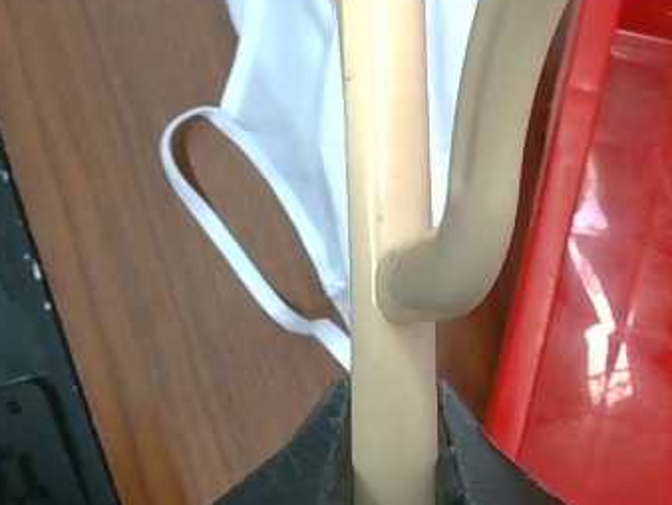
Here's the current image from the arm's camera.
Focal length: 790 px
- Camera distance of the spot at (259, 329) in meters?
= 0.351
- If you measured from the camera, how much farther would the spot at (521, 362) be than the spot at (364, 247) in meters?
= 0.160
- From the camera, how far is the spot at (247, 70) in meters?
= 0.336
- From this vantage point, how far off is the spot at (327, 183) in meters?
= 0.334
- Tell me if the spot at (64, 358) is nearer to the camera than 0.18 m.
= No.
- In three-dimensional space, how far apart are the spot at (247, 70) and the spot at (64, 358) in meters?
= 0.151
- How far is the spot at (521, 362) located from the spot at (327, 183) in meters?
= 0.117
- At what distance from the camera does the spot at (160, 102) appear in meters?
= 0.348
